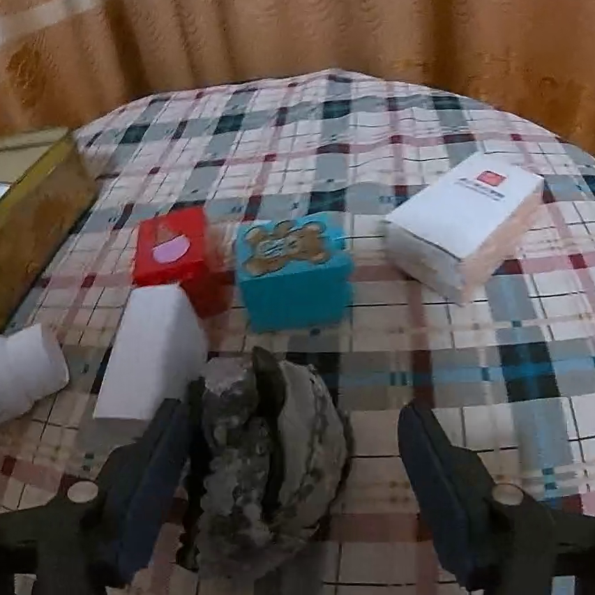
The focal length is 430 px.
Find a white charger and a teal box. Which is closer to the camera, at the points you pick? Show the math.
White charger: at (151, 350), depth ≈ 12.7 cm
Teal box: at (291, 274), depth ≈ 15.1 cm
Depths: 12.7 < 15.1
Closer: white charger
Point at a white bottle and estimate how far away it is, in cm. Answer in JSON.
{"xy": [2, 378], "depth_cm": 14.0}
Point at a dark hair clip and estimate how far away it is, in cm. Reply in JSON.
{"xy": [270, 465], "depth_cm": 10.1}
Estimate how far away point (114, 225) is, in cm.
24.3
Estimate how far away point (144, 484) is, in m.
0.078
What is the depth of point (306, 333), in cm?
17.0
